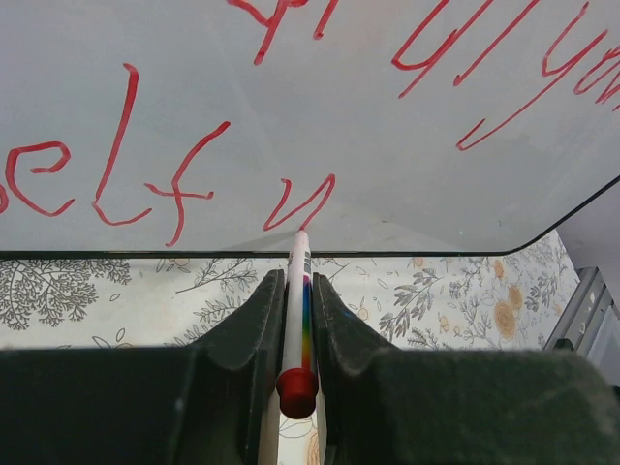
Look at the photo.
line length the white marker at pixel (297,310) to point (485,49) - 111 mm
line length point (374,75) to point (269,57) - 37 mm
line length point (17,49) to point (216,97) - 52 mm
